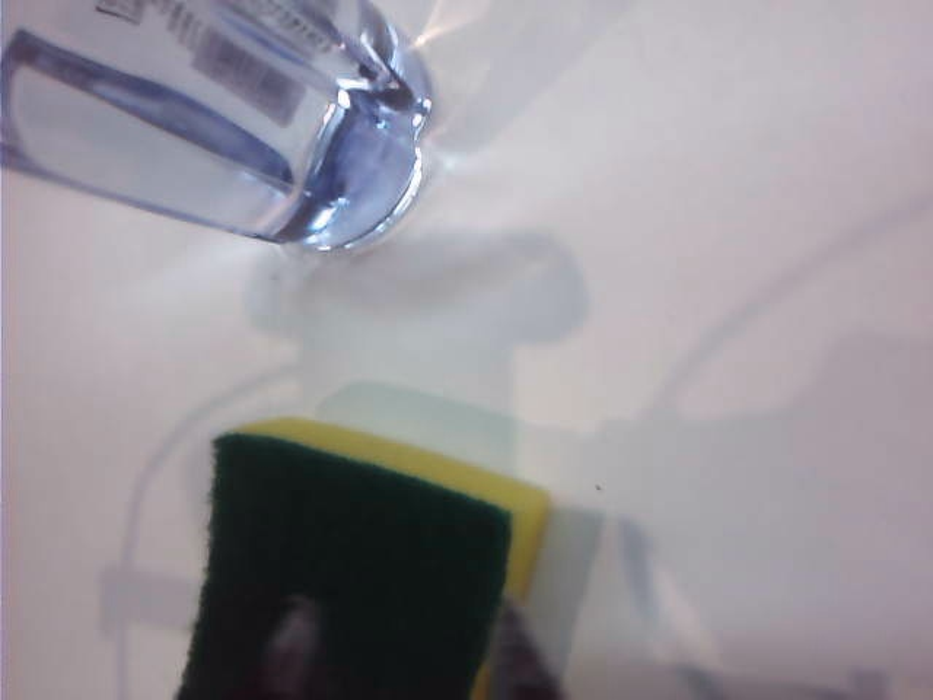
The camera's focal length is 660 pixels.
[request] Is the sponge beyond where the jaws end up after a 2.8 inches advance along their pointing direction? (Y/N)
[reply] N.
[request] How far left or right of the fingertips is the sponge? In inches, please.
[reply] Left 0.5 inches.
